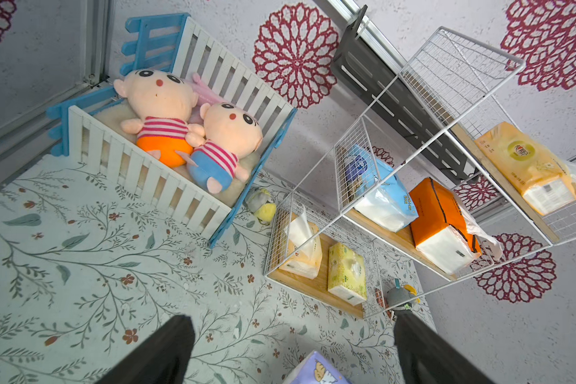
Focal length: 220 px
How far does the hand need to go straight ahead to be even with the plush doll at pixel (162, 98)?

That'd be 0.361 m.

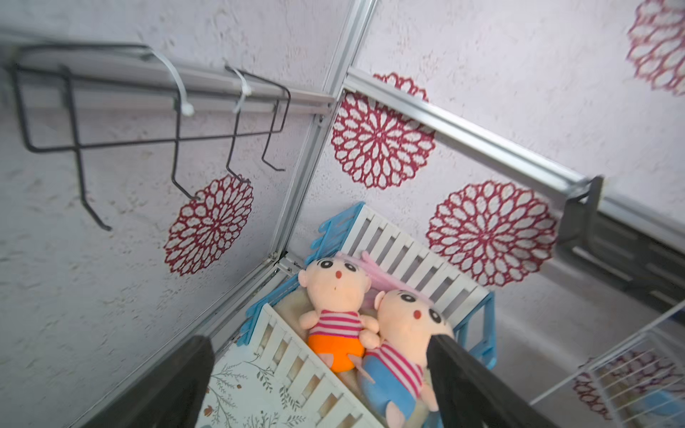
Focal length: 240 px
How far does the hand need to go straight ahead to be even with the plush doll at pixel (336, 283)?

That'd be 0.238 m.

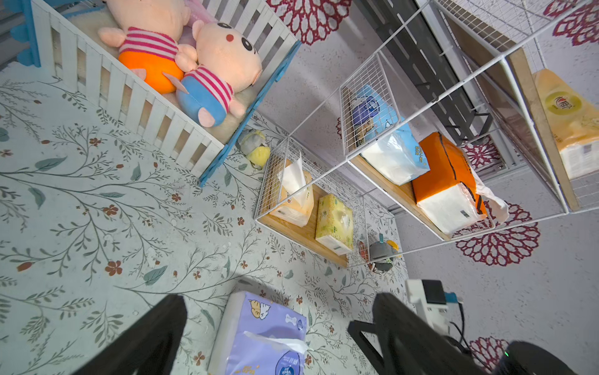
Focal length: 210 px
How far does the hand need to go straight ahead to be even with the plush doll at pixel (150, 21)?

That'd be 0.324 m.

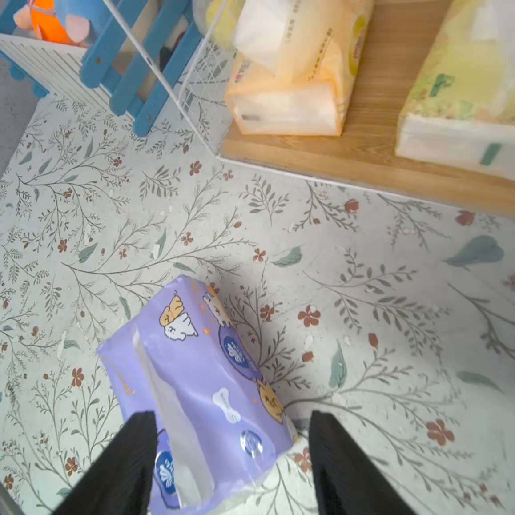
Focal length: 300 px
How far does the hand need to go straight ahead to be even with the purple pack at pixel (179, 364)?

That'd be 0.095 m.

